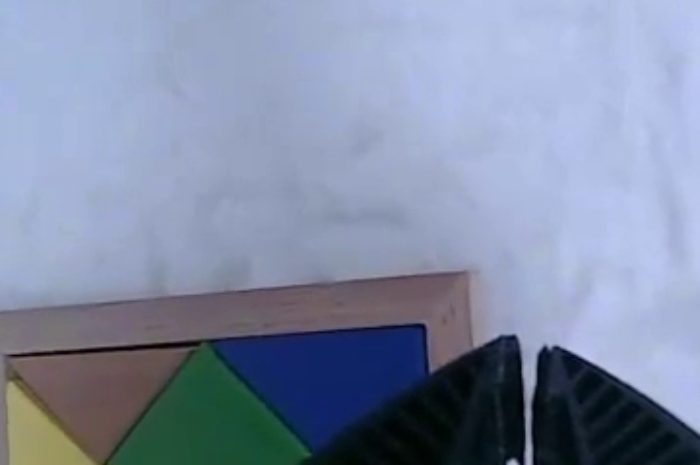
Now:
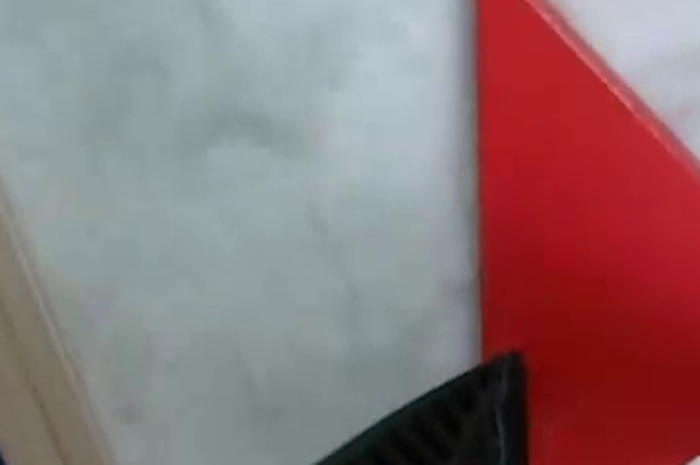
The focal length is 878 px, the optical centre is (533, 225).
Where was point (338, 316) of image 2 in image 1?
out of view
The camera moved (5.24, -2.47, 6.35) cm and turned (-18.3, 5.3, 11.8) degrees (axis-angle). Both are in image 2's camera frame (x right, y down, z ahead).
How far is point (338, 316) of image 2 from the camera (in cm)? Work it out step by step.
Match in image 1: out of view, so can't triangulate
Depth ≈ 13.2 cm
